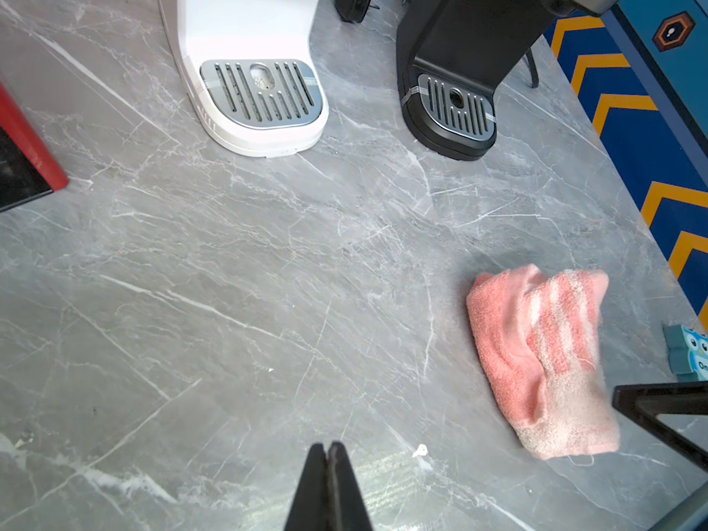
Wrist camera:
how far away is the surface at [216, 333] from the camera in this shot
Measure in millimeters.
about 229 millimeters

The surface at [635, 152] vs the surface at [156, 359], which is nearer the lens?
the surface at [156, 359]

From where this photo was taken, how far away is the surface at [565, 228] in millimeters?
about 441 millimeters

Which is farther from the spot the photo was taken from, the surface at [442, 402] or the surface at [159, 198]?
the surface at [442, 402]

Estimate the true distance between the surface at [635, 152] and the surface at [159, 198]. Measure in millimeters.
about 708 millimeters

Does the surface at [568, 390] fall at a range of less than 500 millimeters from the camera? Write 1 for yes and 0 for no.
1

